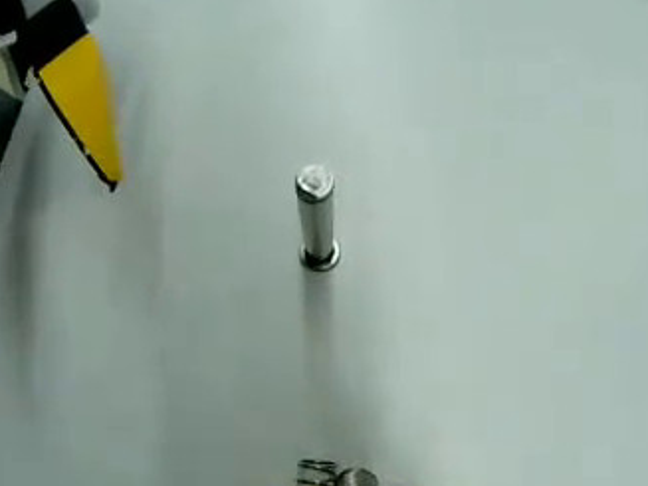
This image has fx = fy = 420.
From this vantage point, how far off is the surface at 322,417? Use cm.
14.9
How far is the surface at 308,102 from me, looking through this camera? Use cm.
20.9
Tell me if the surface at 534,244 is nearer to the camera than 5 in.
Nope.
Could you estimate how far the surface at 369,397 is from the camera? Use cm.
15.1
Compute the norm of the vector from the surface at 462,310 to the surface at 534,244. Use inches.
1.9
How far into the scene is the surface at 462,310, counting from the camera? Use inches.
6.5
